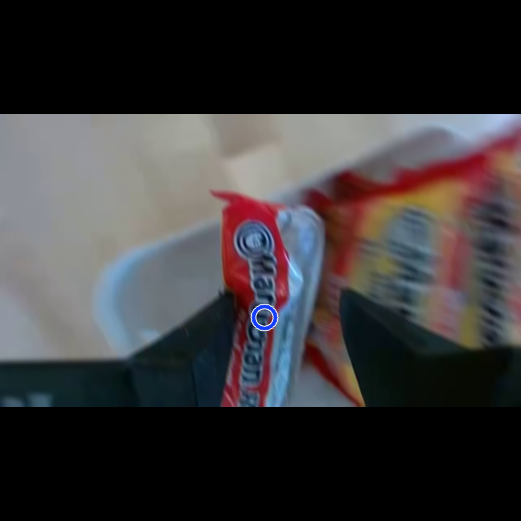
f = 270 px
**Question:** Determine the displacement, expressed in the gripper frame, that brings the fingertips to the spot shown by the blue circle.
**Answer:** Left by 0.9 cm, down by 0.0 cm, back by 0.8 cm.

